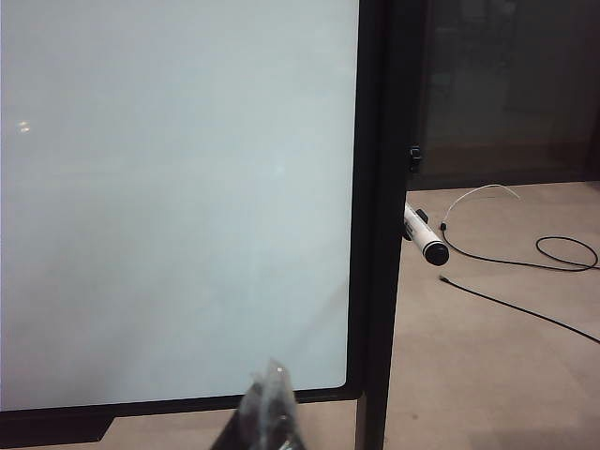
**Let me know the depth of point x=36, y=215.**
30.1 centimeters

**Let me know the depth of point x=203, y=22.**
25.5 centimeters

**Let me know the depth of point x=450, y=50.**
217.7 centimeters

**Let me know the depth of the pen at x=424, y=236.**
28.5 centimeters

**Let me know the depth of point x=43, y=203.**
29.8 centimeters

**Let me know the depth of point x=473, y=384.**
123.7 centimeters

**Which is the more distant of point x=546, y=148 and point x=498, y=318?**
Point x=546, y=148

